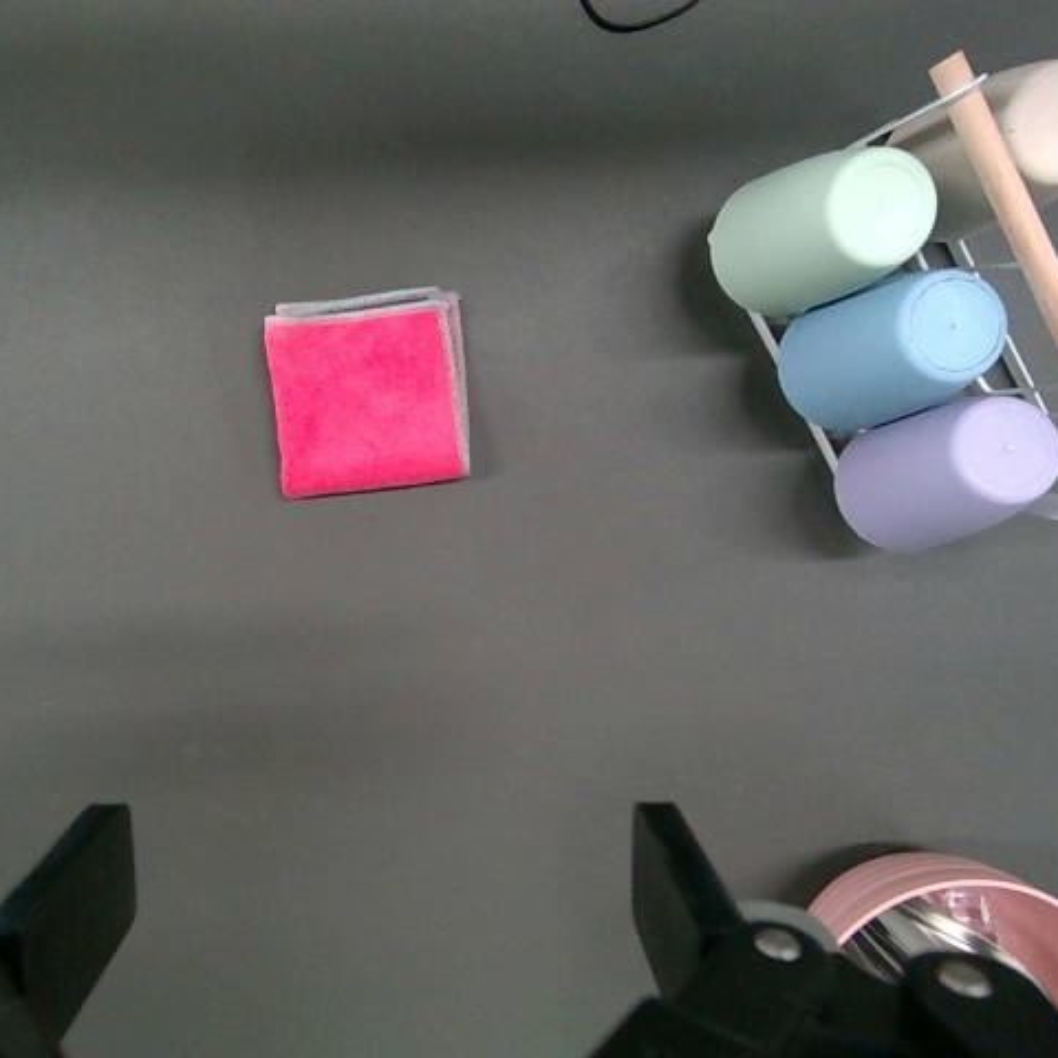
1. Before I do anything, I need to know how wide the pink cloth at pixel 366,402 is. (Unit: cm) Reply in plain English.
It's about 12.1 cm across.
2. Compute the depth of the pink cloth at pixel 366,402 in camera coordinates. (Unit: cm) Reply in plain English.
Roughly 53.9 cm.
